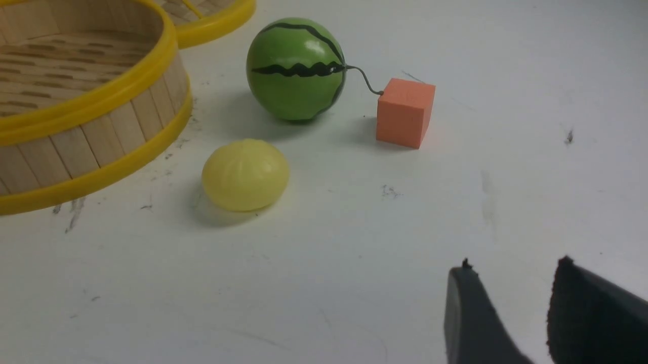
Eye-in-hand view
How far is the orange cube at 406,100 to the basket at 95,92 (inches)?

Approximately 8.3 in.

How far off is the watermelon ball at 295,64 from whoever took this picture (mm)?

I'd estimate 330 mm.

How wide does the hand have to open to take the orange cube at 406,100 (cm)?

It's about 4.0 cm across.

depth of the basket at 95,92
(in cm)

Close to 29.7 cm.

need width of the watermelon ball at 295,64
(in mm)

74 mm or so.

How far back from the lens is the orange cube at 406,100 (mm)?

Maybe 337 mm.

